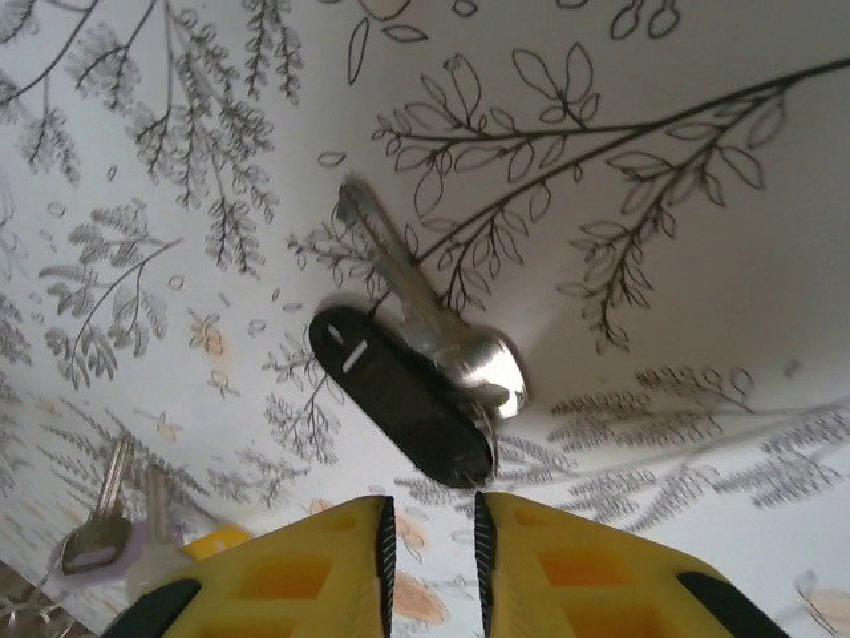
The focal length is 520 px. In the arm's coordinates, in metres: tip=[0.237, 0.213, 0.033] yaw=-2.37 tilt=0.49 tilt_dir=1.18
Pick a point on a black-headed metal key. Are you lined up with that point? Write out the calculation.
Black-headed metal key: pixel (399, 392)
Spot straight below the gripper: (474, 442)
Offset right in the image ≈ -0.017 m
Offset up in the image ≈ 0.008 m
Image right, in the arm's axes = (cos(yaw), sin(yaw)) = (cos(-2.37), sin(-2.37)) = (-0.717, -0.697)
Image up, in the arm's axes = (-sin(yaw), cos(yaw)) = (0.697, -0.717)
Move = offset right · image right + offset up · image up = -0.017 · (-0.717, -0.697) + 0.008 · (0.697, -0.717) = (0.018, 0.006) m
Goal = tip + move = (0.237, 0.213) + (0.018, 0.006) = (0.255, 0.219) m
Distance to move = √(0.018² + 0.006²) = 0.019 m
Lined up (within 0.02 m)? 0.019 < 0.02, so yes
